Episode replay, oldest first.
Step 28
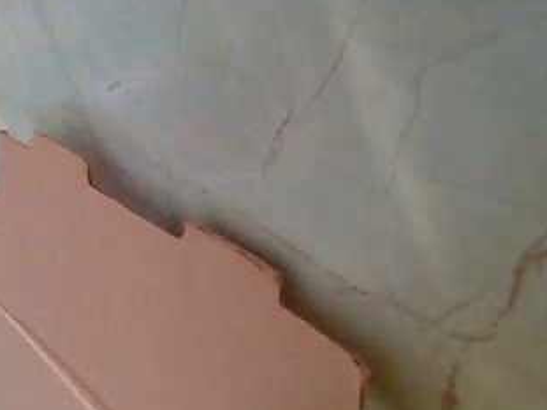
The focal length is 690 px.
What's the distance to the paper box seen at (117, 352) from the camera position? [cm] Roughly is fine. About 13 cm.
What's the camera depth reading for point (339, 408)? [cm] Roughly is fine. Approximately 8 cm.
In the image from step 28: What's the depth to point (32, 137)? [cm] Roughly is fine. Looks like 15 cm.
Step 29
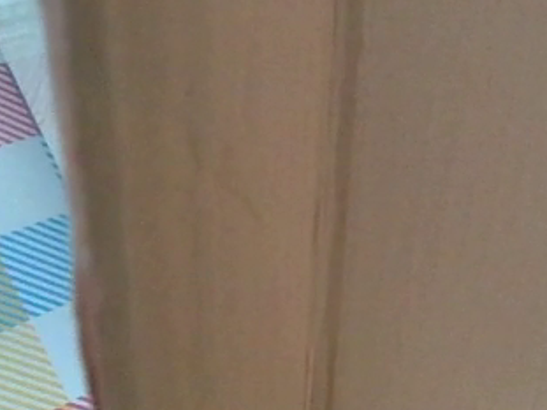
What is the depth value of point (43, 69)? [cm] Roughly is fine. Estimated at 60 cm.
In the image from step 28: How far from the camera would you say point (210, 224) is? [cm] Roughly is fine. The depth is 9 cm.
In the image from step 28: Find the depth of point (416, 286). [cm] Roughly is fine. About 6 cm.
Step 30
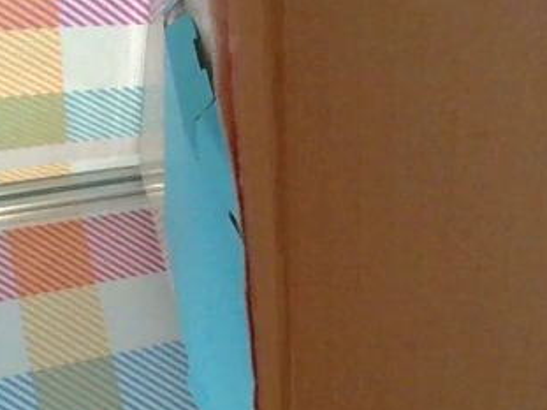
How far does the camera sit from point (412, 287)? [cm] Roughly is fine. 13 cm from the camera.
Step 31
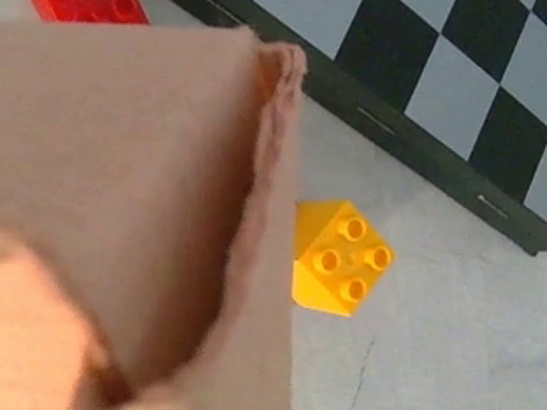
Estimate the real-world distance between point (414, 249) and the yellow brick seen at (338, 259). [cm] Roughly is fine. My estimate is 10 cm.
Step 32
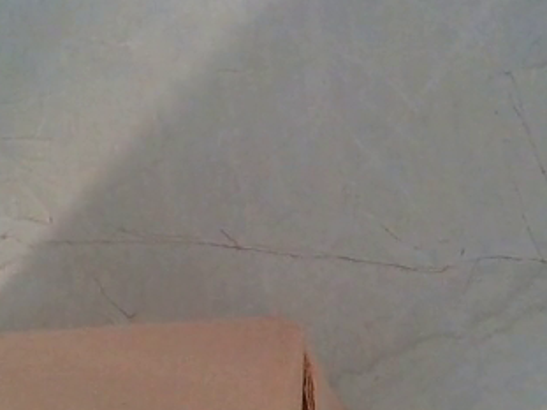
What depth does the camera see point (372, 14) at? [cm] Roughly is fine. Its depth is about 21 cm.
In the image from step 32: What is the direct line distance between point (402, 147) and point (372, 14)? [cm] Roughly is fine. Around 4 cm.
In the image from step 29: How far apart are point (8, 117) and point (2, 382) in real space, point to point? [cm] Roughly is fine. Roughly 27 cm in a straight line.
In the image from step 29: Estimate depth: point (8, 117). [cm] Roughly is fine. Approximately 71 cm.
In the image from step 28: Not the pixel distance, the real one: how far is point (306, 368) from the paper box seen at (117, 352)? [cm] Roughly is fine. I'd say 6 cm.
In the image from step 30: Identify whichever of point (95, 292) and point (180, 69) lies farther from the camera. Point (95, 292) is the more distant one.
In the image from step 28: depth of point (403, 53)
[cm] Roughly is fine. That's 5 cm.
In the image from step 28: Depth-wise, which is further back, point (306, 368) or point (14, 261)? Point (14, 261) is the farther one.
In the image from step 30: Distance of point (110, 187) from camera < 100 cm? yep
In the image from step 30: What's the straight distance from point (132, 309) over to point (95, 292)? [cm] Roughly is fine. Close to 5 cm.
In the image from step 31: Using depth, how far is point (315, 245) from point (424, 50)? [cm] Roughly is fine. Approximately 11 cm.
